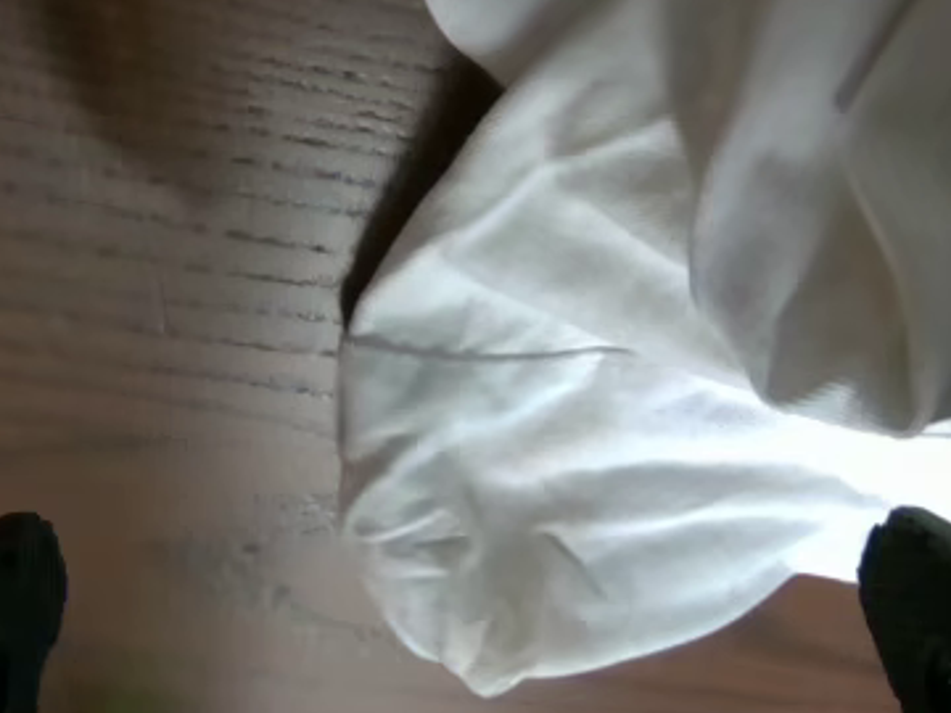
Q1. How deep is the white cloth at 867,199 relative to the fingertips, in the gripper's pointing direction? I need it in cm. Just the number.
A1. 1.6

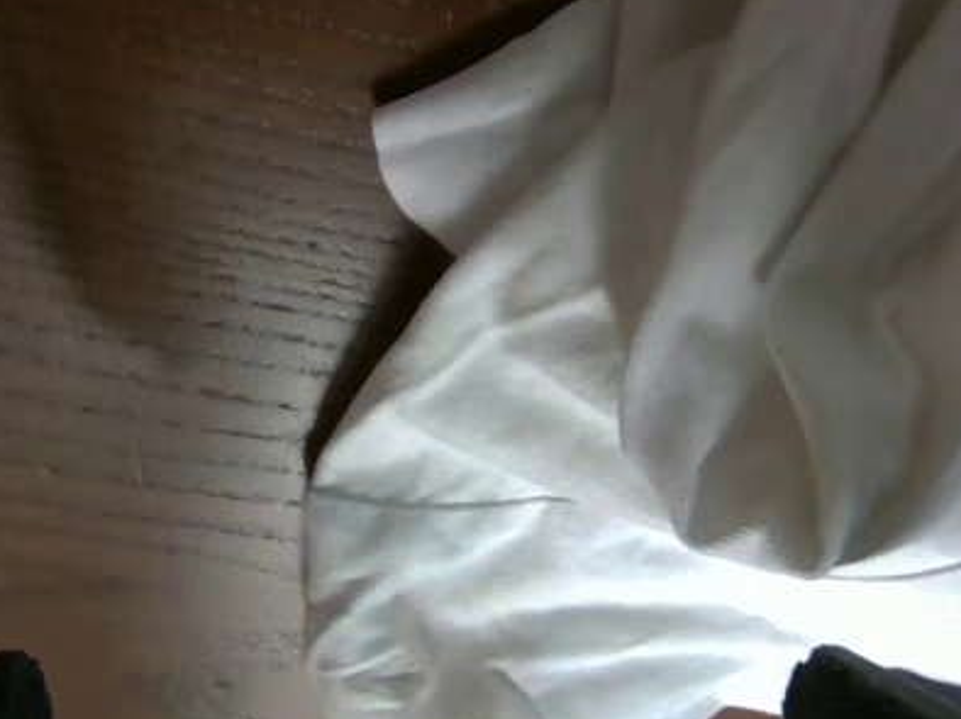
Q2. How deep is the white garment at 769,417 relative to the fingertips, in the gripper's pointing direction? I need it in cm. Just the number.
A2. 1.0

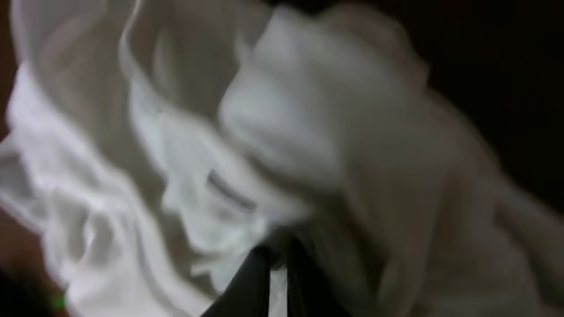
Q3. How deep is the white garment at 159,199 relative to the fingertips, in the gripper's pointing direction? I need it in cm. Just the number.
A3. 1.2

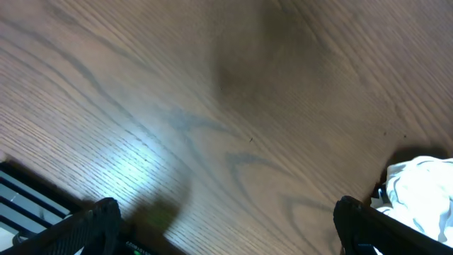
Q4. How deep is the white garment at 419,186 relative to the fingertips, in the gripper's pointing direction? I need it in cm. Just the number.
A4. 20.3

